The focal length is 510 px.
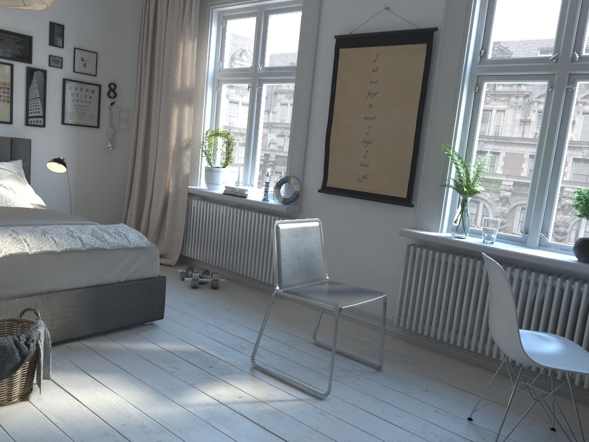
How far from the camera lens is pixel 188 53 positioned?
4.48m

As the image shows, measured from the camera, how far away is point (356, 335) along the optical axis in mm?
3424

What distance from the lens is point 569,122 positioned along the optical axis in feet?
9.39

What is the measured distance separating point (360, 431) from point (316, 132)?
232 cm

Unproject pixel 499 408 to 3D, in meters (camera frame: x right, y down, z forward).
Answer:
(1.04, 0.90, 2.58)

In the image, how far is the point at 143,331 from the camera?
3112mm

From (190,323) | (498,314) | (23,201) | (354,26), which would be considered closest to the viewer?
(498,314)

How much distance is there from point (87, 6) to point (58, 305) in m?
3.25

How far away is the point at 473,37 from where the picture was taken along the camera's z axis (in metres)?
3.11

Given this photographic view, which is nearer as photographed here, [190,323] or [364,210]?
[190,323]

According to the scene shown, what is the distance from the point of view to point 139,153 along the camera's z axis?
15.9 feet

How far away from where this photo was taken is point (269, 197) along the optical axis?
4.33m

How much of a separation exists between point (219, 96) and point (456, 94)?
233 cm

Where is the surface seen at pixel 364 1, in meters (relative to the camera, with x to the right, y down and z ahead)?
(0.49, -1.59, 3.55)

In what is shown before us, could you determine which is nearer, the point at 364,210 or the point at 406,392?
the point at 406,392

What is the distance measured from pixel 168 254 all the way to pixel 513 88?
3229mm

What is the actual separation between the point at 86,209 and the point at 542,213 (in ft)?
13.4

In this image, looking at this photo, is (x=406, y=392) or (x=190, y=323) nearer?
(x=406, y=392)

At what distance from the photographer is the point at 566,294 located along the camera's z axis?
2.69 m

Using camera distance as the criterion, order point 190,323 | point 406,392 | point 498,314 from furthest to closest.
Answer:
point 190,323 > point 406,392 > point 498,314

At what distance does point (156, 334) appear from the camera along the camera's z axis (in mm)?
3087

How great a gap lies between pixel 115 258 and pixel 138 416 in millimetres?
1042

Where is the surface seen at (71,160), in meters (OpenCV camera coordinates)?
(-2.12, -0.67, 4.85)
